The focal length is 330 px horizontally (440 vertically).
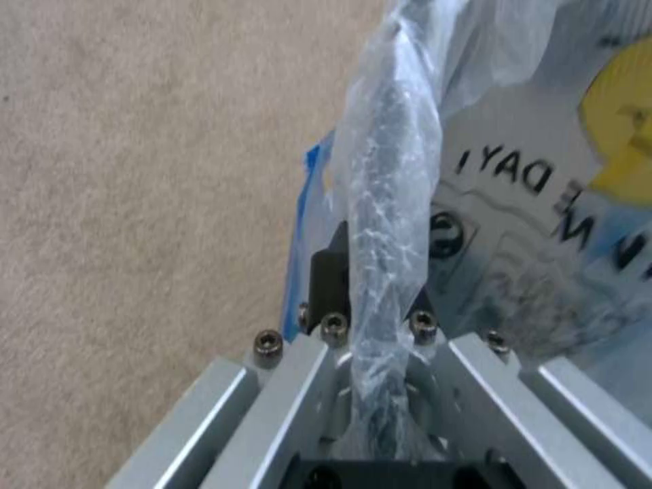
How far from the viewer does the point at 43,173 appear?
1.263ft

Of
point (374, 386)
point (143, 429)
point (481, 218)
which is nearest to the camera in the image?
point (374, 386)

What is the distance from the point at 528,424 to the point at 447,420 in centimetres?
2.7

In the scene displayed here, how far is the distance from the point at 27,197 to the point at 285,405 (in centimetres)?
45.9

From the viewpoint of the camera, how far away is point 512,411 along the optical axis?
70 mm

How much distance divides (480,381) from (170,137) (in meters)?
0.41

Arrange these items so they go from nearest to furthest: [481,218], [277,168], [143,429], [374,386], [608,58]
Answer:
[374,386]
[608,58]
[481,218]
[143,429]
[277,168]

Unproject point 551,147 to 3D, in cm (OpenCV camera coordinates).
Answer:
(12.6, -4.3, 18.6)

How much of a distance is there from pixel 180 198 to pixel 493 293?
0.33 meters

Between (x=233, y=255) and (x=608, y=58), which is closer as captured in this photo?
(x=608, y=58)

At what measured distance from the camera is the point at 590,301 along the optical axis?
0.21 metres

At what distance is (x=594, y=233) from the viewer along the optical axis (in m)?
0.20

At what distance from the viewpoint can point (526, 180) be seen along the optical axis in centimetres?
20.3

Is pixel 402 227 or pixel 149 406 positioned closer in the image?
pixel 402 227

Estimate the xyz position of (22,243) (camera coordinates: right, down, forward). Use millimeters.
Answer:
(-341, -4, 367)

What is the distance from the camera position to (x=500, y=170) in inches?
8.09

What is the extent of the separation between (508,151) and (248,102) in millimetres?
307

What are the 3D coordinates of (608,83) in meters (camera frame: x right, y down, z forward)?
(0.138, -0.060, 0.162)

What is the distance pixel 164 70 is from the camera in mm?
416

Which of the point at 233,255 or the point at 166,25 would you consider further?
the point at 166,25

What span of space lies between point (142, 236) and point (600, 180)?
40.2 centimetres

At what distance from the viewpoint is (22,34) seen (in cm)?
42.5

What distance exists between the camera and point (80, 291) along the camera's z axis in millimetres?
356
